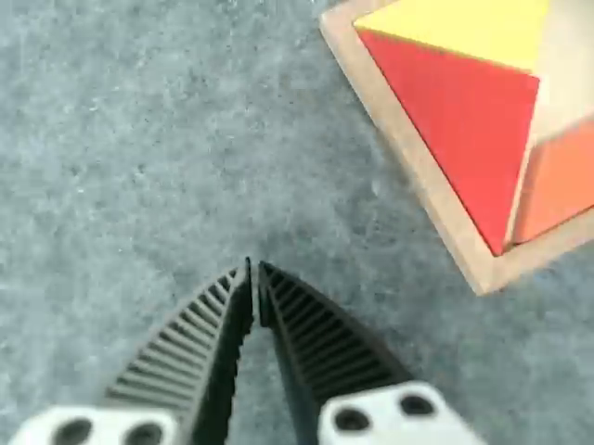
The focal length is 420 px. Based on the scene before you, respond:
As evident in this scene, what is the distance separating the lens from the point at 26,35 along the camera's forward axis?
0.158 metres

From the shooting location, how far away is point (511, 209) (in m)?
0.139

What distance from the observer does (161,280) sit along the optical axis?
141 millimetres

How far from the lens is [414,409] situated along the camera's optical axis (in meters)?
0.075

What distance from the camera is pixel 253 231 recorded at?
0.469 ft

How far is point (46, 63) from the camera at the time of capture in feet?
0.507

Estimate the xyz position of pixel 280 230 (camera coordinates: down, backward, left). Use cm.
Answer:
(0.4, -14.3, 0.2)

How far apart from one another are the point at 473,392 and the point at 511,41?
119 mm

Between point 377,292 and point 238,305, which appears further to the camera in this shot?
point 377,292

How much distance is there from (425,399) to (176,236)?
9.6cm

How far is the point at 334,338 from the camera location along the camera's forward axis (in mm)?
94

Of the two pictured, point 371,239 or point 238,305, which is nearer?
point 238,305

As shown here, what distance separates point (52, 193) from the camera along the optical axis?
14.6 centimetres

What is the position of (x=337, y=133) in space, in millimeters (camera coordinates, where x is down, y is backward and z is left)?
(-29, -147, -18)

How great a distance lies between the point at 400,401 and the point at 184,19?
0.147 meters

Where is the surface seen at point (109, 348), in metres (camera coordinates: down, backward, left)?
(0.043, -0.138, 0.058)

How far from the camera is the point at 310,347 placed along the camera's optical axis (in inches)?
3.64

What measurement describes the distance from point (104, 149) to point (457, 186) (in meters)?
0.121

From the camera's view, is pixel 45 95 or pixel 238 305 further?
pixel 45 95

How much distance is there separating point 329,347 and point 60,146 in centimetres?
11.8

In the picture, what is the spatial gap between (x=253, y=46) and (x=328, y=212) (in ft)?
0.221
